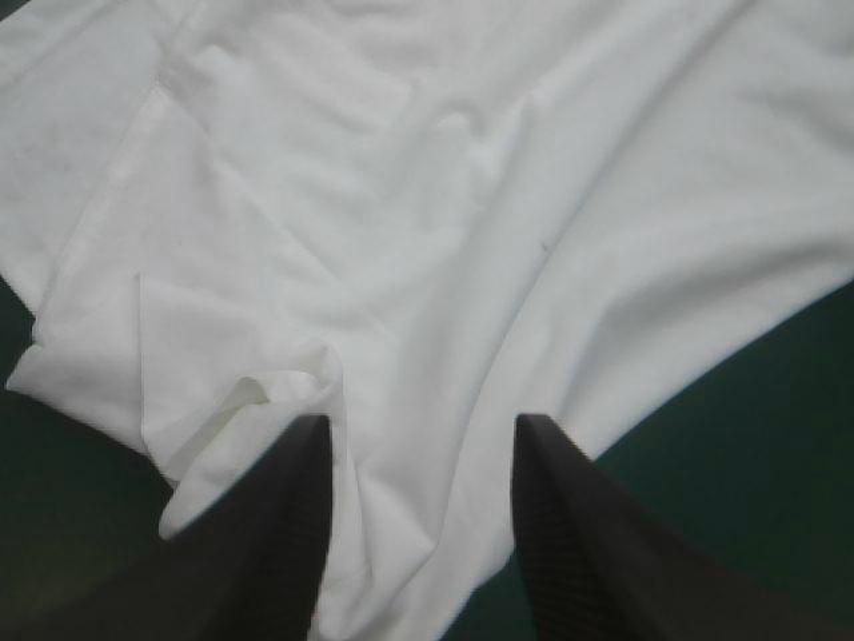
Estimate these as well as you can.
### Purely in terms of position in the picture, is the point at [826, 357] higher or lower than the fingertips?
higher

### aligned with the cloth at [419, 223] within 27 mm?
yes

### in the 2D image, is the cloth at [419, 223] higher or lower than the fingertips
higher

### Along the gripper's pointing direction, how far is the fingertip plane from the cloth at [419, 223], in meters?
approx. 0.207 m

